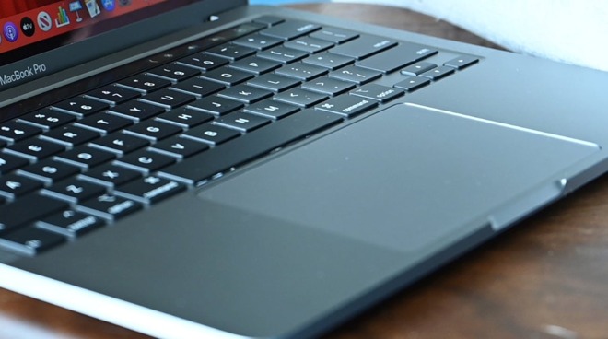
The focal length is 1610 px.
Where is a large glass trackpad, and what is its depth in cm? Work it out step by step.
Location: (403, 176)
Edge pixels: (202, 198), (597, 148)
Size in pixels = √((597 − 202)² + (198 − 148)²) = 398 px
Actual size ≈ 15.1 cm
Distance = focal length × actual size ÷ size in pixels = 1610 × 15.1 ÷ 398 = 61.1 cm
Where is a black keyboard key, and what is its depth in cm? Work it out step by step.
Location: (250, 146)
Edge pixels: (163, 176), (338, 115)
Size in pixels = √((338 − 163)² + (176 − 115)²) = 185 px
Actual size ≈ 7.4 cm
Distance = focal length × actual size ÷ size in pixels = 1610 × 7.4 ÷ 185 = 64.4 cm
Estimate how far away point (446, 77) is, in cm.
72.4
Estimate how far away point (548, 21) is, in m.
0.782
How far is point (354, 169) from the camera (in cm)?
61.8
